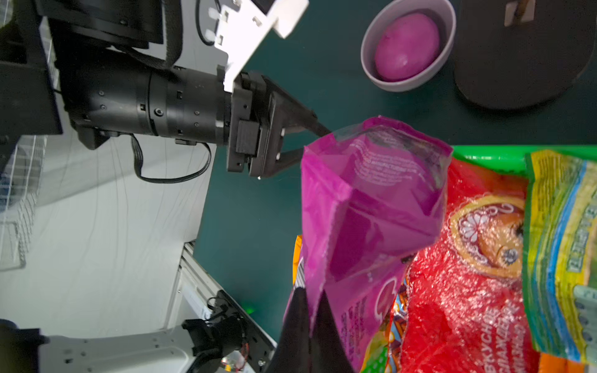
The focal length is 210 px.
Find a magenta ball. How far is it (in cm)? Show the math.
Location: (407, 51)
Endpoints: (398, 18), (415, 74)
Apparent size = sqrt((415 - 398)**2 + (74 - 18)**2) = 59 px
True size ~ 7.5 cm
Distance = focal length * true size / apparent size = 210 * 7.5 / 59 = 26.7 cm
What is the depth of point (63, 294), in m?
0.477
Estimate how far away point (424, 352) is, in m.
0.201
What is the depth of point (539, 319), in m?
0.146
